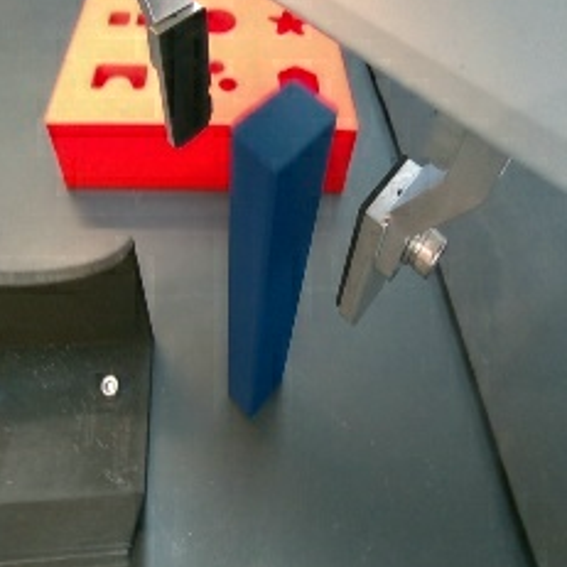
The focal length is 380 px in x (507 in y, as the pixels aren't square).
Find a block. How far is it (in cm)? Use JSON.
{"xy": [283, 148], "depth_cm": 11.6}
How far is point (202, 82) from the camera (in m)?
0.16
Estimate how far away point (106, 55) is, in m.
0.31
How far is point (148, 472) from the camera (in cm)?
21.6
